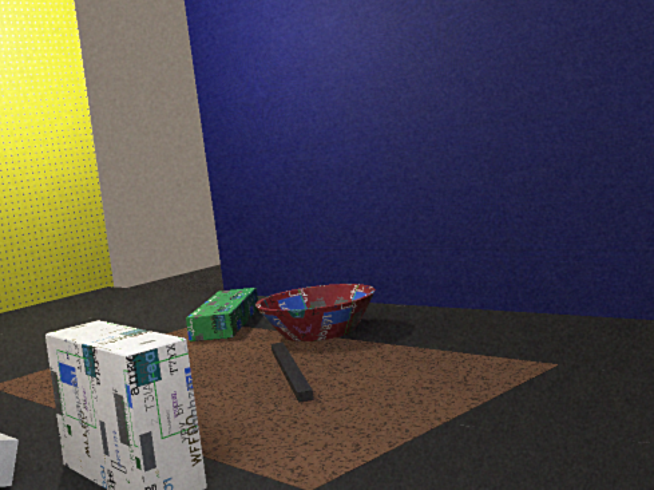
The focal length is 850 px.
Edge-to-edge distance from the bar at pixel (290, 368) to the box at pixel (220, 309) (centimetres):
10 centimeters
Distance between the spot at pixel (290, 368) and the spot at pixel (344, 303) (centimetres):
12 centimeters
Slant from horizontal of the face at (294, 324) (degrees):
55 deg
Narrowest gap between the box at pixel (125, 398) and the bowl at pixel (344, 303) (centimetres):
26 centimeters
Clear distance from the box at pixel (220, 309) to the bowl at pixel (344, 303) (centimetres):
4 centimeters
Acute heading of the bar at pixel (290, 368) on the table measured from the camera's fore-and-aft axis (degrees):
10 deg
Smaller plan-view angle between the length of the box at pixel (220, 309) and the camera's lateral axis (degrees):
84 deg
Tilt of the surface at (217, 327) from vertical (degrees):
0 deg
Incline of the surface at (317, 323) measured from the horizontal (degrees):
55 deg
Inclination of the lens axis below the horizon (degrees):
7 deg
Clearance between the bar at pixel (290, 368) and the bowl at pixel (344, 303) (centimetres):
2 centimeters
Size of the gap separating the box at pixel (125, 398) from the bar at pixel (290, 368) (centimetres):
13 centimeters
